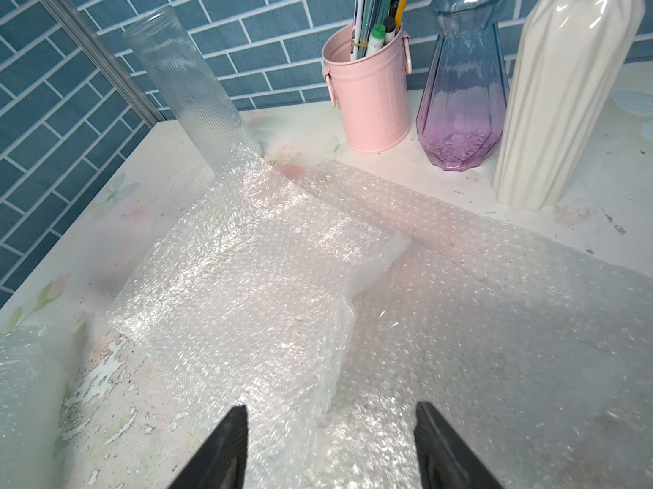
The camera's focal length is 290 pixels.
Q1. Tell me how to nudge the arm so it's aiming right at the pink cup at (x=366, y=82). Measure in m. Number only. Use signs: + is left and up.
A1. -0.046, 0.104

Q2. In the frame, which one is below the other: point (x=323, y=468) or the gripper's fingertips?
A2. point (x=323, y=468)

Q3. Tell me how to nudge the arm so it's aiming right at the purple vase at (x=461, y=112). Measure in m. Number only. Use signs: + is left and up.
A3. -0.134, 0.078

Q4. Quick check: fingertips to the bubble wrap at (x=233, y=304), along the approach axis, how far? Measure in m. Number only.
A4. 0.210

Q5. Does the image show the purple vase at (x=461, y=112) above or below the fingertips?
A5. above

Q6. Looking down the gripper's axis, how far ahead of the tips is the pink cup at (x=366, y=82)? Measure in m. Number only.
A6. 0.304

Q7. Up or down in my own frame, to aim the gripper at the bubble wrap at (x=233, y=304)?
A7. down

